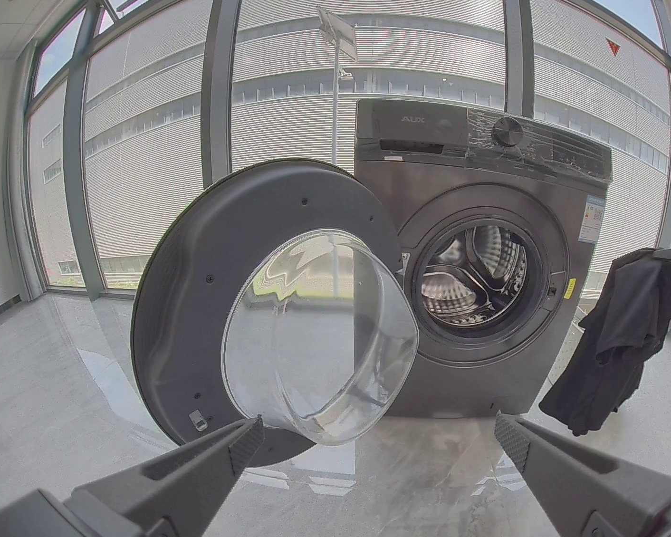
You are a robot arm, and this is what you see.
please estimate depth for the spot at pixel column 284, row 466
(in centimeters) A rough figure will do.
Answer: It's roughly 54 cm from the lens.
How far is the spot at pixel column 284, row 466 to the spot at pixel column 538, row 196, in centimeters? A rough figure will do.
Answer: They're about 90 cm apart.
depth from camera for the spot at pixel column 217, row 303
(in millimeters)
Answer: The depth is 226 mm.
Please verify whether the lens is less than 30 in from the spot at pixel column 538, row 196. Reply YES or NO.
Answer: YES
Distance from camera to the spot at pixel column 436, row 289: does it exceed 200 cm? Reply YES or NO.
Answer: NO
